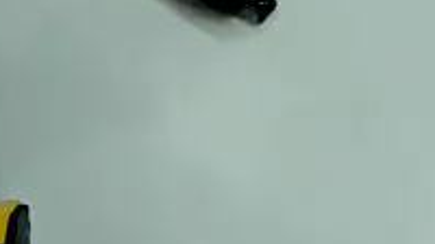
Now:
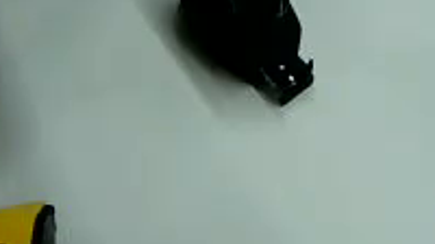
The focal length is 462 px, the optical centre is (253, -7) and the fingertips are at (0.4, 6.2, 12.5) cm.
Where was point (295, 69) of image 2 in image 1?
out of view
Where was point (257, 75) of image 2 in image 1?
[238, 7]
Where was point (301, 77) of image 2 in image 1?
[267, 1]
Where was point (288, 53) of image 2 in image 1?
out of view
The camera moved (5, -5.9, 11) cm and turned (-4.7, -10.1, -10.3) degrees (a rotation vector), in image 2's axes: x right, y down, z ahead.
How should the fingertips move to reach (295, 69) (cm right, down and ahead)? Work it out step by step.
In image 1: out of view, so can't triangulate
Estimated depth ≈ 24.5 cm
Right of the camera = (x - centre x) · depth / focal length = (295 - 253) · 24.5 / 462 = 2.2 cm
Down from the camera = (y - centre y) · depth / focal length = (69 - (-7)) · 24.5 / 462 = 4.0 cm
Offset = (right, down, depth) - fingertips = (2.2, 4.0, 24.5) - (0.4, 6.2, 12.5) = (1.8, -2.2, 12.0) cm
Between the fingers? no
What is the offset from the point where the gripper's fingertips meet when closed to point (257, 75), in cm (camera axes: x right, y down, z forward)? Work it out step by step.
In image 1: (238, 7)
Lens distortion: small
With the camera's turn undone = (238, 7) rotated by (4.7, 10.1, 10.3) degrees = (321, -26)
Parallax in y = -26 - 75 = -101 px
Pixels from centre = -26 - (-7) = -19 px
Depth = (focal length · move down - pixels from centre · move ahead) / parallax = (462 · (-5.9) - (-19) · 11) / (-101) = (-2725.8 - (-209)) / (-101) = -2516.8 / (-101) = 24.9 cm
Right of the camera = (x - centre x) · depth / focal length = (257 - 253) · 24.9 / 462 = 0.2 cm
Down from the camera = (y - centre y) · depth / focal length = (75 - (-7)) · 24.9 / 462 = 4.4 cm
Offset = (right, down, depth) - fingertips = (0.2, 4.4, 24.9) - (0.4, 6.2, 12.5) = (-0.2, -1.8, 12.4) cm
Between the fingers? no
